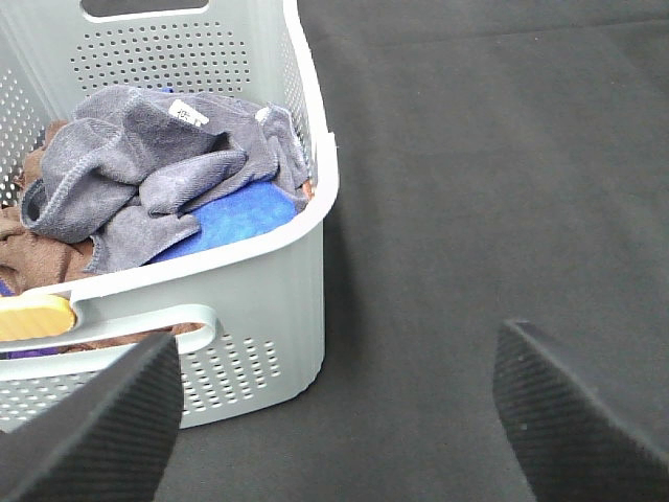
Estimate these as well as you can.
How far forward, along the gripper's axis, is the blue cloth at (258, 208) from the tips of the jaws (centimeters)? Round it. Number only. 29
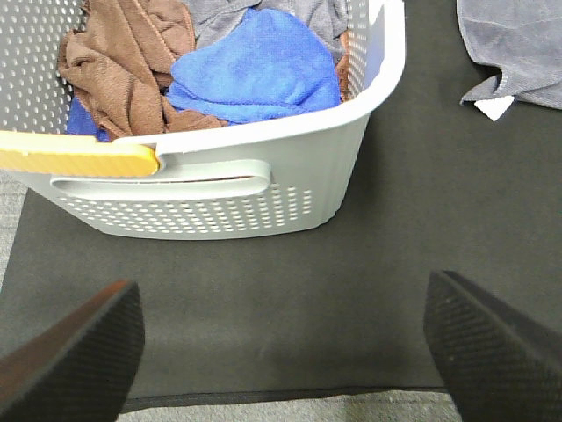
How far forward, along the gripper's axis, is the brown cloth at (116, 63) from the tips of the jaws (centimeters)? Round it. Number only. 28
